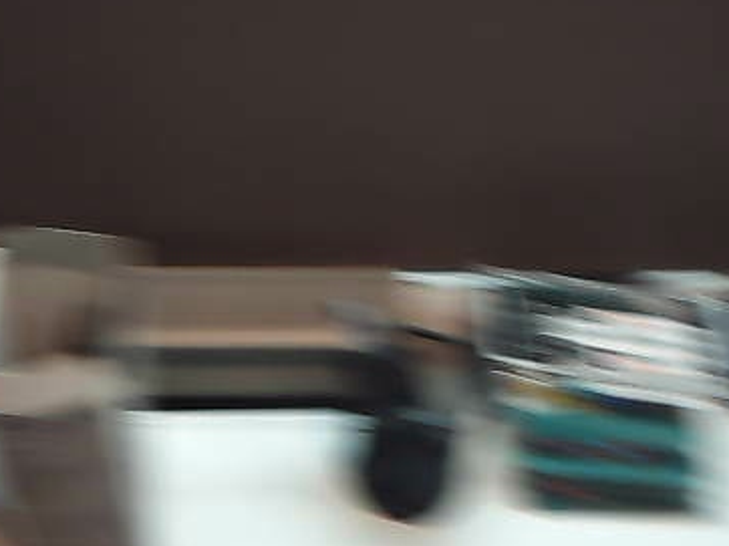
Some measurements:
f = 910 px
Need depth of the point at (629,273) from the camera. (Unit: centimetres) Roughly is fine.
81 cm.
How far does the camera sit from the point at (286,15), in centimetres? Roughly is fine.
62 cm.
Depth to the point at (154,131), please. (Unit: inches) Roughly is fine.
26 in.
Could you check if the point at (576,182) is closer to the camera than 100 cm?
Yes.
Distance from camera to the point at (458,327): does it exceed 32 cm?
Yes.
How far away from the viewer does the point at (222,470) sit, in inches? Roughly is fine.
25 in.
